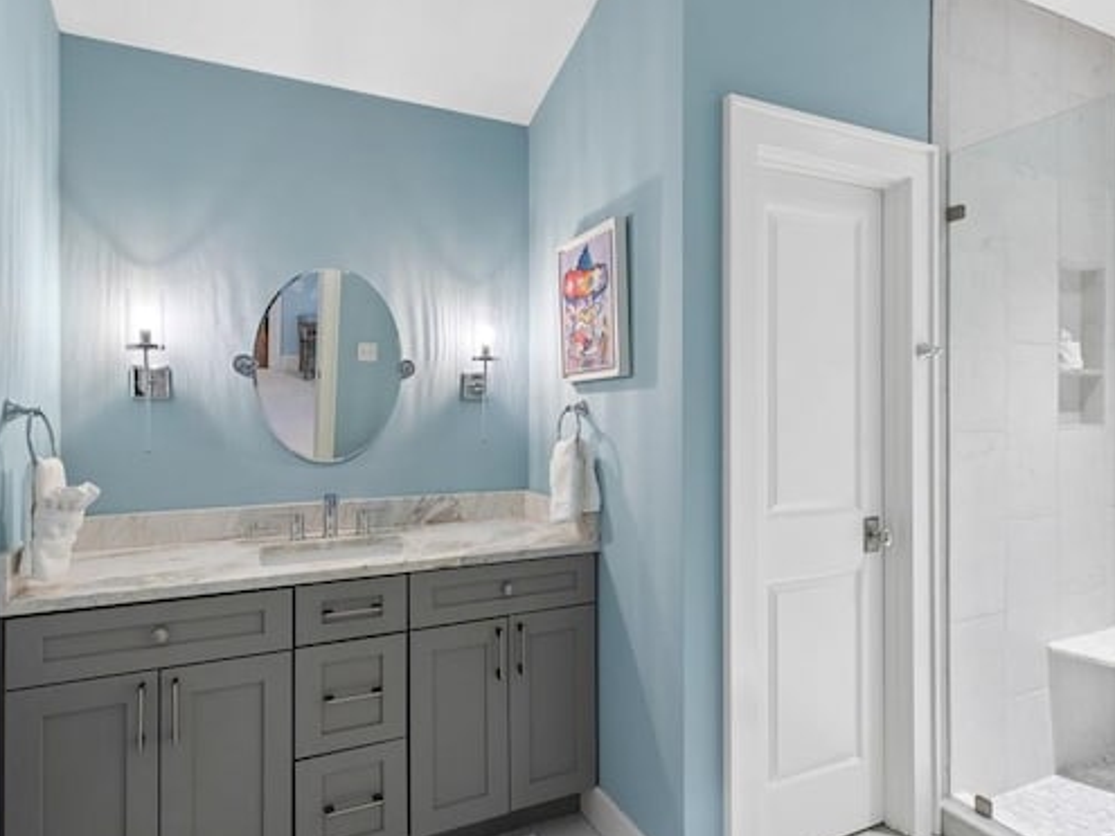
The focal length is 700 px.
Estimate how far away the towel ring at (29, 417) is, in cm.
166.8
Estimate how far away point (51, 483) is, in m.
1.735
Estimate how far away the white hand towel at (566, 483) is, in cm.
224.0
